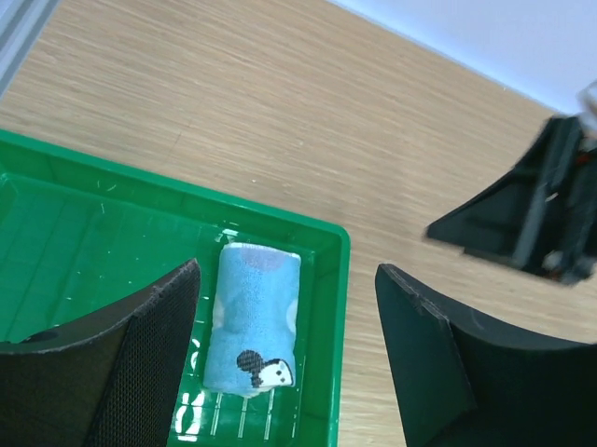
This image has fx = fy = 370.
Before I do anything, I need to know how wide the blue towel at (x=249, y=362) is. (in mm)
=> about 84 mm
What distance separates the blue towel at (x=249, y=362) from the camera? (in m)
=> about 0.323 m
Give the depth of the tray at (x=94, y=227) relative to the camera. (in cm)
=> about 37.1 cm
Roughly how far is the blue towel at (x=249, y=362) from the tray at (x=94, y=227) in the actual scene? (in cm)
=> about 20.9 cm
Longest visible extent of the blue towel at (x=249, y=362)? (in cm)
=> about 13.9 cm
